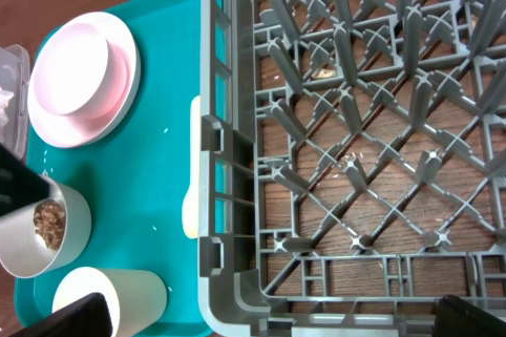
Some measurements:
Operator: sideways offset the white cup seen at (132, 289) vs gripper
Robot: 13.1 cm to the left
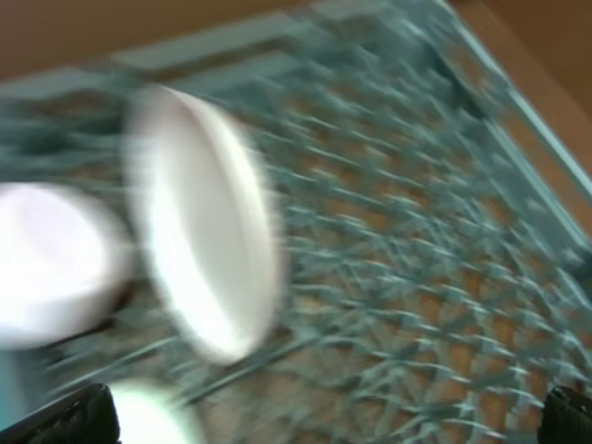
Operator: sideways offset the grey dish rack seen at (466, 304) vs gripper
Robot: 13.1 cm to the right
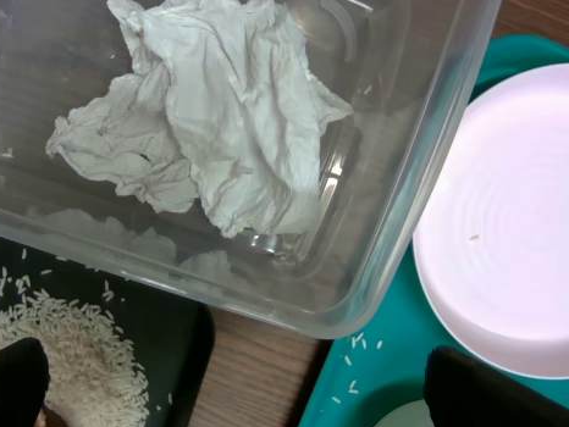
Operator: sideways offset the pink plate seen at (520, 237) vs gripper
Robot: 18.2 cm to the right
